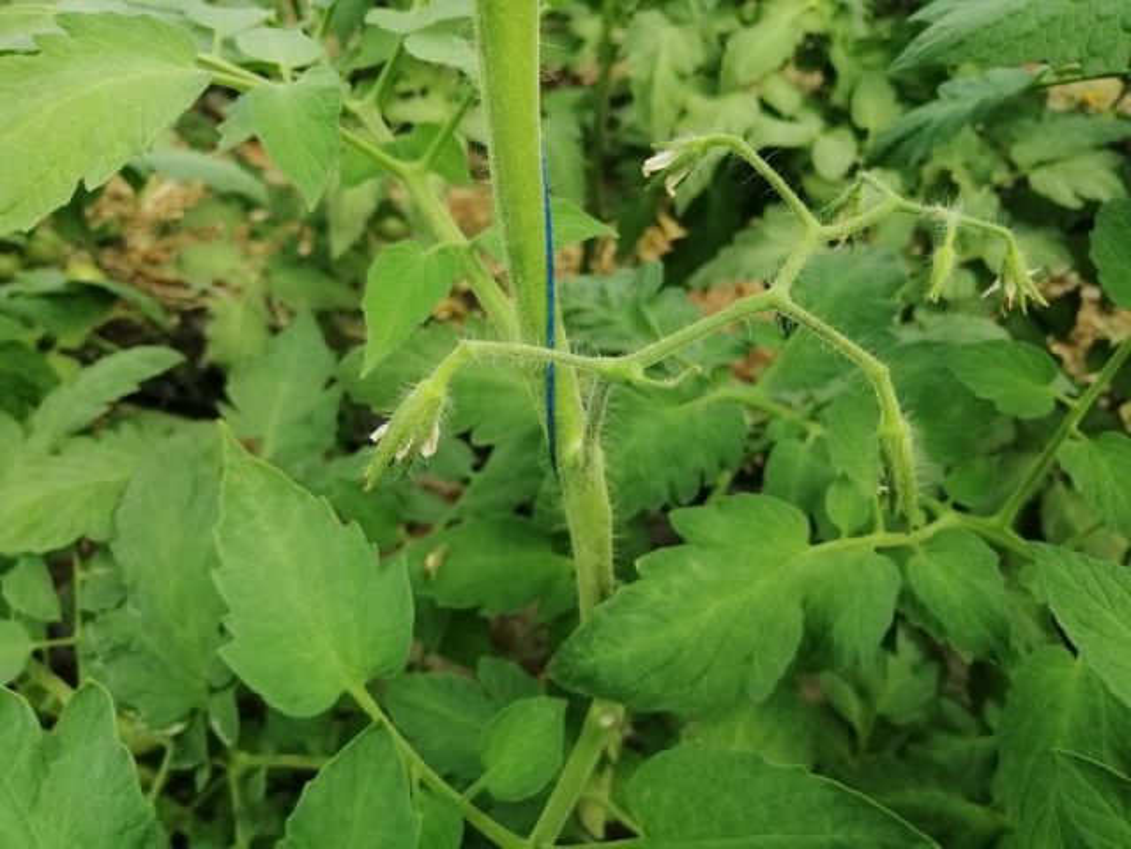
Operator: Planning a pinch grasp on the serrated green leaf located at (728, 612): how wide is it?
Robot: It measures about 36 millimeters.
Operator: how wide the blue plant tie string is?
Robot: Close to 2 millimeters.
Operator: Before I do anything, I need to know how wide the flower cluster located at (409, 430) is.
Robot: That'd be about 8 millimeters.
Operator: Next: overall length of the flower cluster located at (409, 430).
Robot: Best guess, 18 millimeters.
Operator: Actual length of the serrated green leaf located at (728, 612), please.
Robot: close to 66 millimeters
